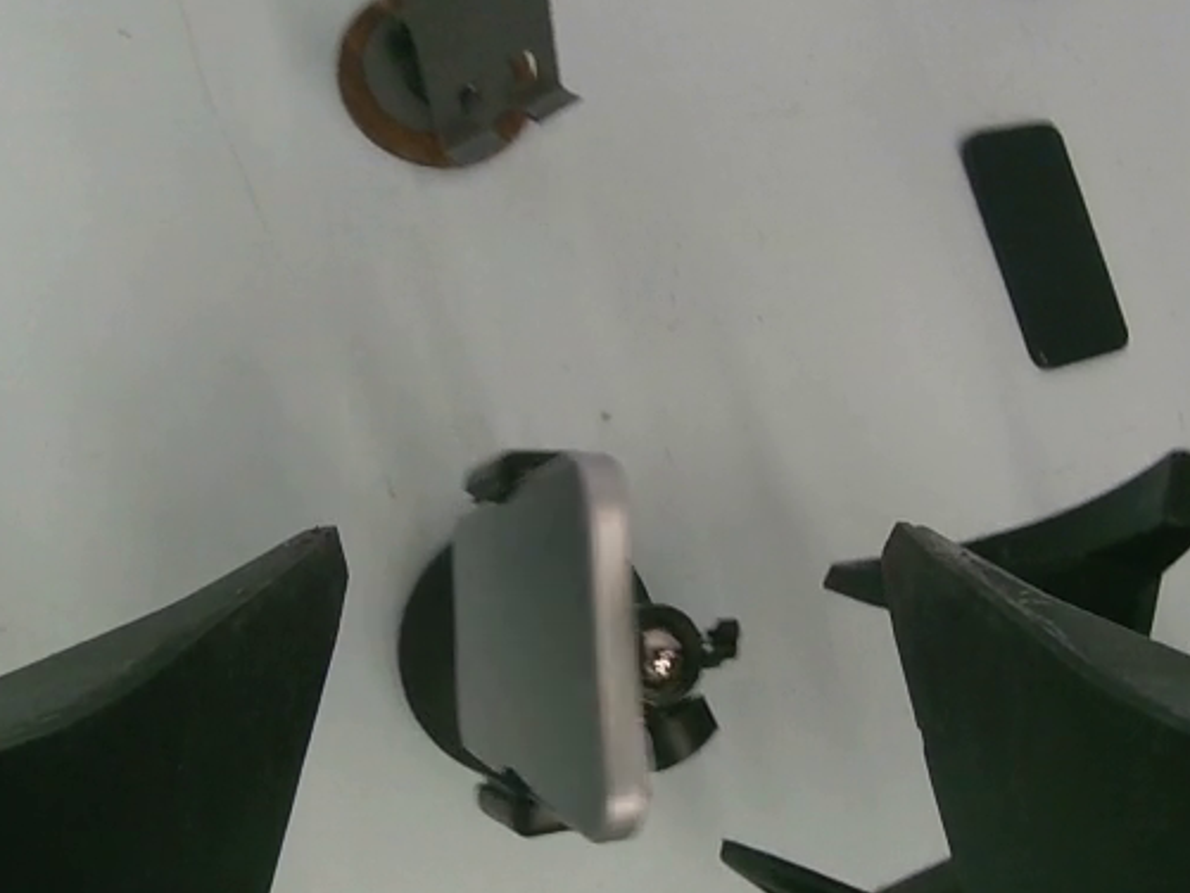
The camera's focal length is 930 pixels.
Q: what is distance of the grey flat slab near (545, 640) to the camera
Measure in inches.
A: 7.8 in
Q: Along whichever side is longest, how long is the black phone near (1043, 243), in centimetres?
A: 14.5 cm
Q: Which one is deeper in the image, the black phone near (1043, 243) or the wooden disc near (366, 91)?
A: The black phone
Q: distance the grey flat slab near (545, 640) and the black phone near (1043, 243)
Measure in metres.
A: 0.461 m
